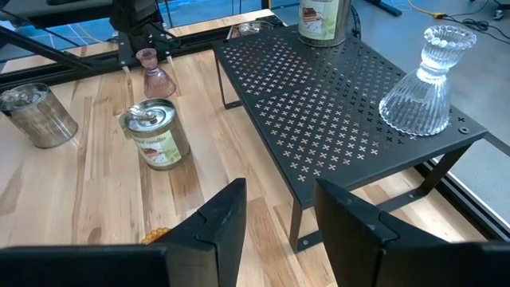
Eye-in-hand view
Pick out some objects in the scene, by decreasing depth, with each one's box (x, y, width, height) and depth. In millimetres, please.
clear glass vase: [136, 49, 40, 49], 536 mm
metal tin can: [0, 84, 78, 64], 408 mm
metal tin can: [298, 0, 53, 47], 368 mm
metal tin can: [124, 99, 66, 71], 364 mm
black metal shelf: [214, 26, 273, 226], 294 mm
clear glass vase: [379, 26, 98, 110], 251 mm

